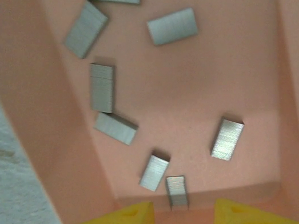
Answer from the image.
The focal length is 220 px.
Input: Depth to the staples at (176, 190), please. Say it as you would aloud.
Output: fifteen centimetres
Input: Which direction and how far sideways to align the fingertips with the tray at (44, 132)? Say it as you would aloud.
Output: left seven centimetres
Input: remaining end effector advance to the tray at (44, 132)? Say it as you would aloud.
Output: three centimetres
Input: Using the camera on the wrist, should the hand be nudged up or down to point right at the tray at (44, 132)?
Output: up
